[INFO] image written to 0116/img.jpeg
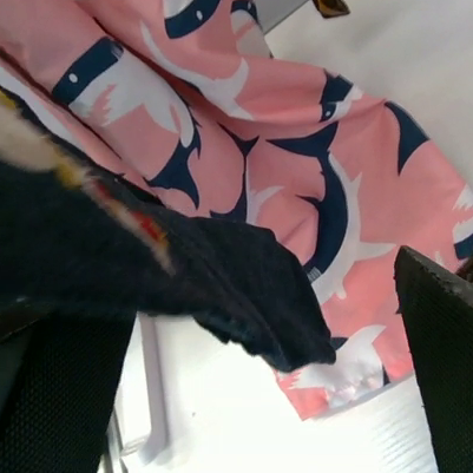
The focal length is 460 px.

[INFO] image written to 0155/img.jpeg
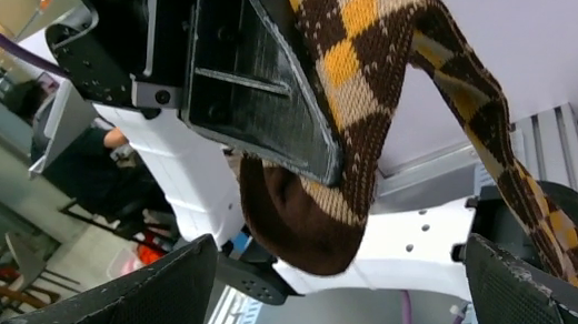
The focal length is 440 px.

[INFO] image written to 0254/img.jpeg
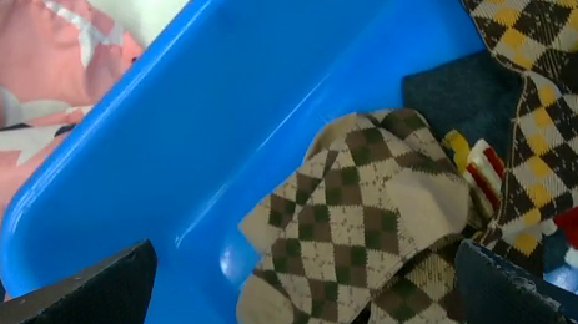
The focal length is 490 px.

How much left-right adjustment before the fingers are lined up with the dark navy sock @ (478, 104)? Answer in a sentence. The left-right offset of the dark navy sock @ (478, 104) with respect to the end effector is 0.112 m right.
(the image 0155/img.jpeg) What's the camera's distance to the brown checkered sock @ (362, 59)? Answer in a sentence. From where the picture was taken, the brown checkered sock @ (362, 59) is about 0.118 m away.
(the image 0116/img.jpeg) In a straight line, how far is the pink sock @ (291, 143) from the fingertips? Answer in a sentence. The distance from the fingertips to the pink sock @ (291, 143) is 0.228 m.
